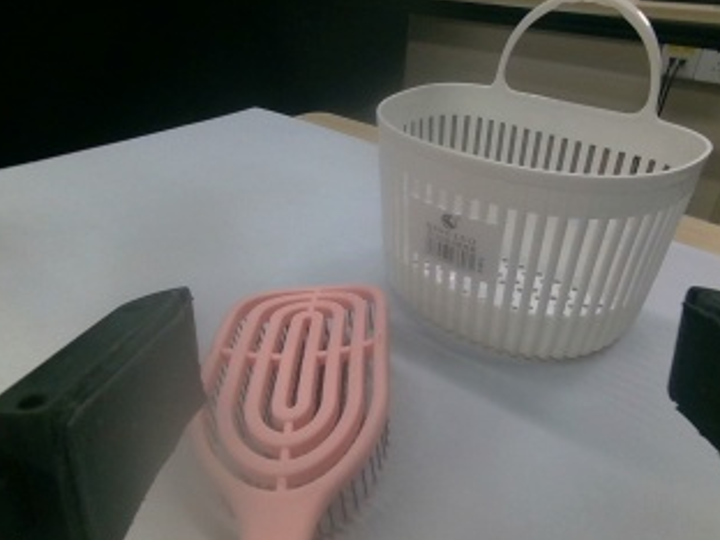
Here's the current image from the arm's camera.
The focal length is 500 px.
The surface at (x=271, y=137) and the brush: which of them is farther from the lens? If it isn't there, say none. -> surface at (x=271, y=137)
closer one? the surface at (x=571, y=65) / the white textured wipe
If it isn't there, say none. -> none
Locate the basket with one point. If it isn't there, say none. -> (x=534, y=227)
